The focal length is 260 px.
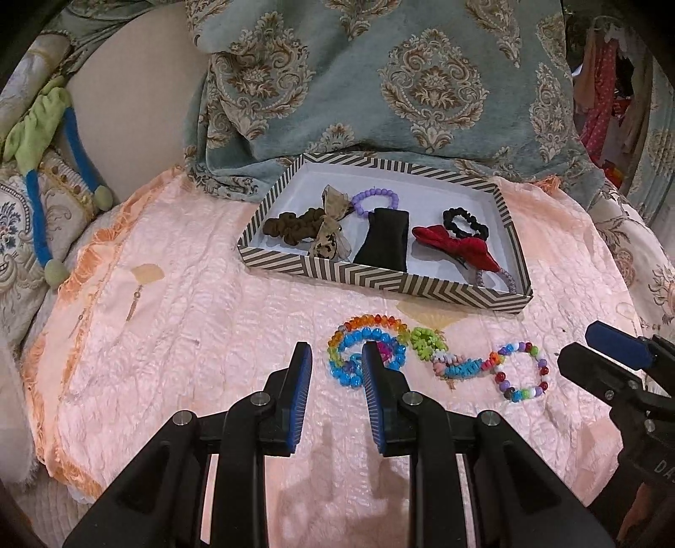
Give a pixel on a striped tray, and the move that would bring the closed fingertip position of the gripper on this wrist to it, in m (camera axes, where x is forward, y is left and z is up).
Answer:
(380, 283), offset (0.131, -0.043, 0.033)

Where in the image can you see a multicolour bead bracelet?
[523,371]

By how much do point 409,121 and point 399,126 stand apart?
0.074 ft

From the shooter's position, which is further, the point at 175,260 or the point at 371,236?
the point at 175,260

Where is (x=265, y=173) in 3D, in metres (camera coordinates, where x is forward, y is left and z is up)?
(0.407, 0.126, 0.189)

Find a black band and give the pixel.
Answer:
[386, 245]

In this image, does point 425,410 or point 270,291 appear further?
point 270,291

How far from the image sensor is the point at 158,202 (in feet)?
1.304

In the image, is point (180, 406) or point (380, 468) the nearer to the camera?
point (380, 468)

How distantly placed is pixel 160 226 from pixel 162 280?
125 millimetres

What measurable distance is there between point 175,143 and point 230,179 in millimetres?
235

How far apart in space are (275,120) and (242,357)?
383 mm

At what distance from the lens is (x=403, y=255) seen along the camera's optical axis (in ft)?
0.872

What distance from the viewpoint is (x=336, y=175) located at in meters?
0.398

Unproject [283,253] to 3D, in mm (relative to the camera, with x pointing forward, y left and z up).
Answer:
(259, 56, 30)

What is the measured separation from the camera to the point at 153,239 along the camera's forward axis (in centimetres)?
34.0

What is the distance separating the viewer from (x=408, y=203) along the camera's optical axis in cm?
35.9

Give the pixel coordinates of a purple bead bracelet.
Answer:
[376,198]

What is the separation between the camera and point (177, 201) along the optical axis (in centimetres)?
40.0

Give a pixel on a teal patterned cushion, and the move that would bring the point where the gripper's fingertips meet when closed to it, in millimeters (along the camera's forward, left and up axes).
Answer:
(401, 84), offset (208, -109, 373)

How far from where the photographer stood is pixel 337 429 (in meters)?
0.181

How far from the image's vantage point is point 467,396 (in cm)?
19.0
